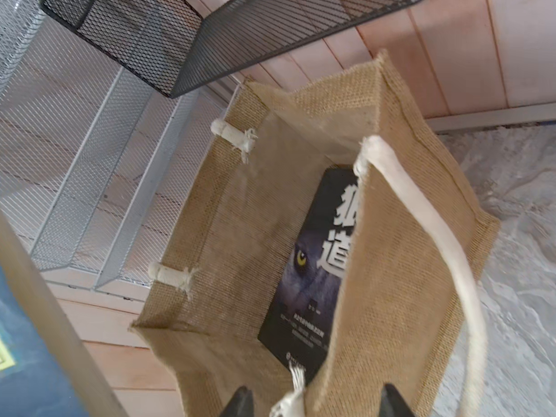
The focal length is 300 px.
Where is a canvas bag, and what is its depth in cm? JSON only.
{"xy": [397, 323], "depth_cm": 24.0}
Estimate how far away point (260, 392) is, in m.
0.244
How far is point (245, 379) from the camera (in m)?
0.252
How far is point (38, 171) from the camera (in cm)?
39.3
